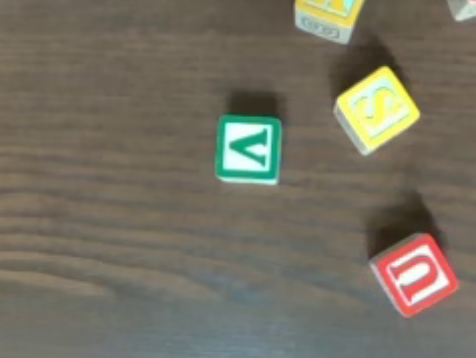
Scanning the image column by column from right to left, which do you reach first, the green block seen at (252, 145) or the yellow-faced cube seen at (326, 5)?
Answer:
the yellow-faced cube
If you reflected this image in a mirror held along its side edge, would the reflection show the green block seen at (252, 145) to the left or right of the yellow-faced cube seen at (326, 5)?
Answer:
right
